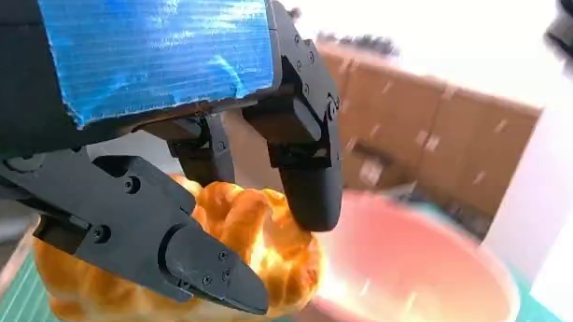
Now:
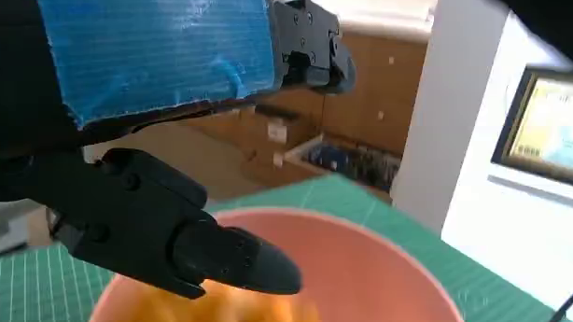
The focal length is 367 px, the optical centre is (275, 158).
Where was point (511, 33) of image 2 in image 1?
out of view
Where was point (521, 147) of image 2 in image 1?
out of view
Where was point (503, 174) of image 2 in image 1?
out of view
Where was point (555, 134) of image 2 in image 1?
out of view
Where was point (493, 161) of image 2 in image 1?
out of view
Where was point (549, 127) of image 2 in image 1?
out of view
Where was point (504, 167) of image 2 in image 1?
out of view
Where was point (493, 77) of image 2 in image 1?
out of view
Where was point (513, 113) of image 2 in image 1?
out of view
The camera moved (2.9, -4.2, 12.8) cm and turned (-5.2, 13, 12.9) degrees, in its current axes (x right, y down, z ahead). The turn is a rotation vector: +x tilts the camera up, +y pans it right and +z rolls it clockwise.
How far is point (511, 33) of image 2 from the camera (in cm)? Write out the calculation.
In image 1: out of view, so can't triangulate
Estimated depth ≈ 75.2 cm
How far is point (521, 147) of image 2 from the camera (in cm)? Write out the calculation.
In image 1: out of view, so can't triangulate
Estimated depth ≈ 87.6 cm
